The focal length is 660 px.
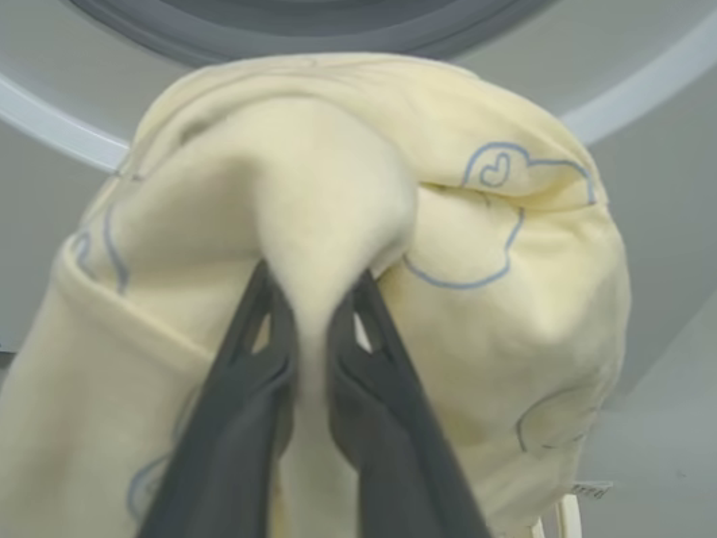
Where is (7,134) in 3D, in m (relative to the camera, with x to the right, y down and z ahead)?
(-0.198, -0.074, 0.356)

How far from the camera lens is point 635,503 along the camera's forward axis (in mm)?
555

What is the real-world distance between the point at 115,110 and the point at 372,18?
0.16 m

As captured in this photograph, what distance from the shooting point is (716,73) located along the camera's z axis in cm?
32.7

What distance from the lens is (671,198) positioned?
0.40 metres

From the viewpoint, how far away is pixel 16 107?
0.35m

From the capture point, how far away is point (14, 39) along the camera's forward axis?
32.9 cm

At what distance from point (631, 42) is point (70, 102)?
30.5 centimetres

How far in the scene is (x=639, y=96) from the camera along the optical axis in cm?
34.6

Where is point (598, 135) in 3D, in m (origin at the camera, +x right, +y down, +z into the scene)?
(0.129, -0.071, 0.360)

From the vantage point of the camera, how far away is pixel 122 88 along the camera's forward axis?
357 millimetres

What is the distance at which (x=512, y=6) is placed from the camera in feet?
1.04
